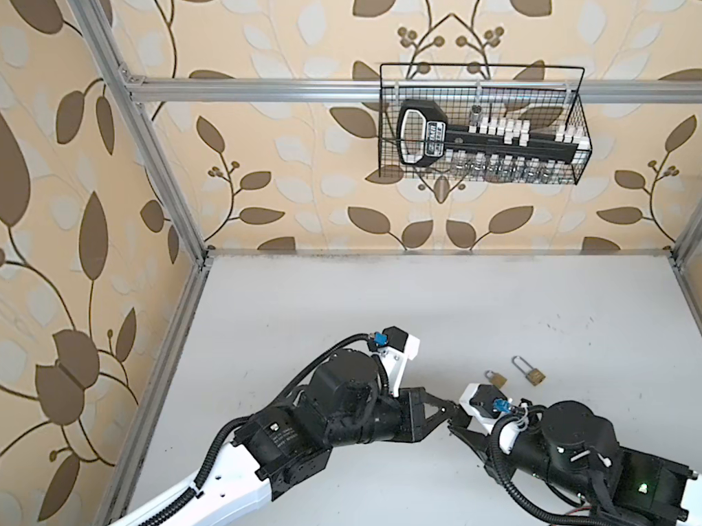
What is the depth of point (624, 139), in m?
1.03
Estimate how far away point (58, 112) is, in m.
0.80
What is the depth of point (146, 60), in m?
0.93
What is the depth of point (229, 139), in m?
1.04
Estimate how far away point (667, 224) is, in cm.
120.1
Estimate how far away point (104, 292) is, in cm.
90.5
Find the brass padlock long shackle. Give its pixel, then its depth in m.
(535, 376), 1.006 m
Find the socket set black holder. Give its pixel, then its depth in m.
(500, 141), 0.839 m
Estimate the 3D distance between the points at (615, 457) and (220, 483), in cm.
41.5
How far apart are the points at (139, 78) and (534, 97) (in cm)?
72.5
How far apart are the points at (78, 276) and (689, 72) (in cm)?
113.6
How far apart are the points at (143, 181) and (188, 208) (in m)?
0.13
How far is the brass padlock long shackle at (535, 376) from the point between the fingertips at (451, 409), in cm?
35.9
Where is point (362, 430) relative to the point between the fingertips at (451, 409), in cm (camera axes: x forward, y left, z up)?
-10.5, 11.4, -0.3
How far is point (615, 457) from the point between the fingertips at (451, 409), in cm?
22.3
